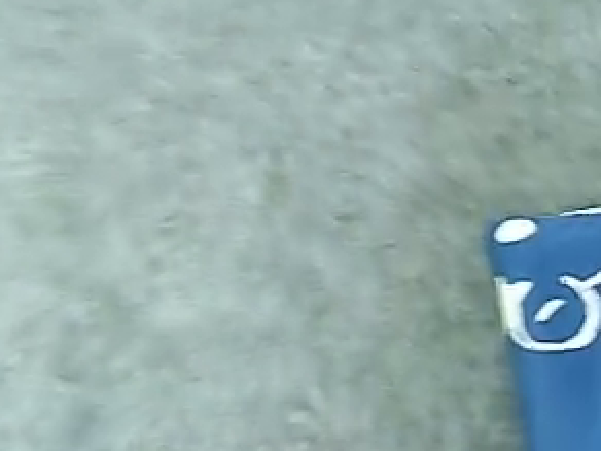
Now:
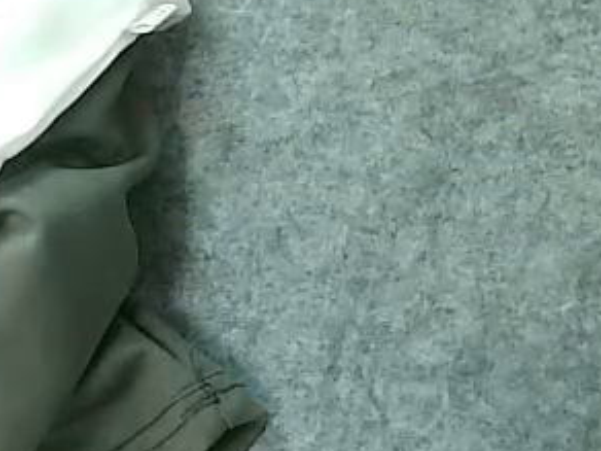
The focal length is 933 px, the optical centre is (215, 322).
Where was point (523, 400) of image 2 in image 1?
out of view
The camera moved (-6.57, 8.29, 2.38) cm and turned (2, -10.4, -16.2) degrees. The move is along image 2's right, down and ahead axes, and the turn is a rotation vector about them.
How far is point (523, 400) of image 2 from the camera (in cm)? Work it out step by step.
Same point in image 1: out of view, so can't triangulate
Depth ~ 27.1 cm
